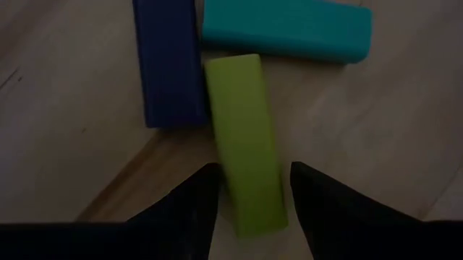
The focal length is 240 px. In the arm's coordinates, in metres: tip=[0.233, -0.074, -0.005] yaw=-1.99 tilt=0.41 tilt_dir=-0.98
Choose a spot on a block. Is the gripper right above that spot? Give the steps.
Block: pixel (241, 119)
Where the gripper would land: (254, 172)
Offset right in the image: about -0.009 m
Offset up in the image: about 0.025 m
Image right, in the arm's axes = (cos(yaw), sin(yaw)) = (cos(-1.99), sin(-1.99)) = (-0.407, -0.913)
Image up, in the arm's axes = (-sin(yaw), cos(yaw)) = (0.913, -0.407)
Move = offset right * image right + offset up * image up = -0.009 * (-0.407, -0.913) + 0.025 * (0.913, -0.407) = (0.026, -0.002) m
Goal = tip + move = (0.233, -0.074) + (0.026, -0.002) = (0.259, -0.076) m
Distance to move = sqrt(0.026^2 + (-0.002)^2) = 0.026 m
Lined up (within 0.02 m)? 0.026 >= 0.02, so no
